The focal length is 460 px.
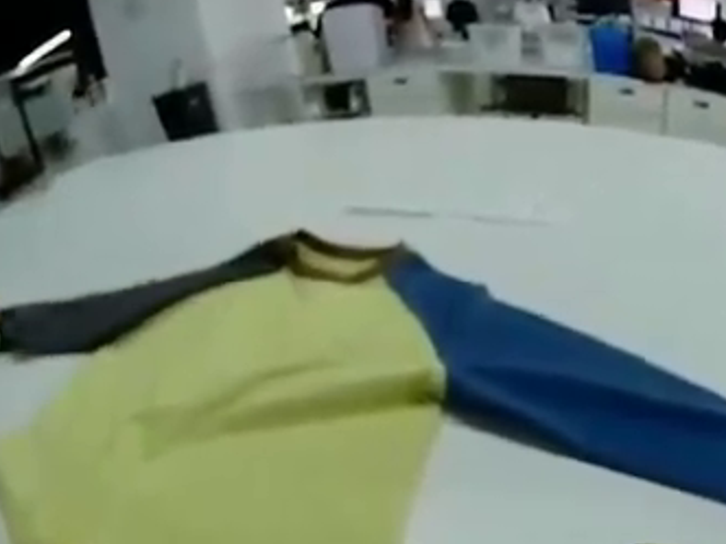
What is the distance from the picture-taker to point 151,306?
0.484 meters

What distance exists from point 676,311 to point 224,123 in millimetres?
2966

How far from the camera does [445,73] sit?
2355mm

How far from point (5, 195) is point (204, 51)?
14.736ft

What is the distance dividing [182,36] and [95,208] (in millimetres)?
2278

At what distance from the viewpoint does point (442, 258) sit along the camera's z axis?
48.5 centimetres

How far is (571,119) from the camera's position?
2874mm

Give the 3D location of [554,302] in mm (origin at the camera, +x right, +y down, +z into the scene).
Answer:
(172, 23, 394)

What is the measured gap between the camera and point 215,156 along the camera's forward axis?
1.131 metres

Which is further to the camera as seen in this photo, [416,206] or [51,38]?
[51,38]

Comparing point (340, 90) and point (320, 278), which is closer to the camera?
point (320, 278)

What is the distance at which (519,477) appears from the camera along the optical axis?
24.6 centimetres

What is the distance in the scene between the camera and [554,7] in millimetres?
5440

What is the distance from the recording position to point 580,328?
14.06 inches

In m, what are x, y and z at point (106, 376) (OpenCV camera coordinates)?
(-0.245, 0.091, 0.385)

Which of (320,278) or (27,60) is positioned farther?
(27,60)

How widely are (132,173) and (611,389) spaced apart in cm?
130.4
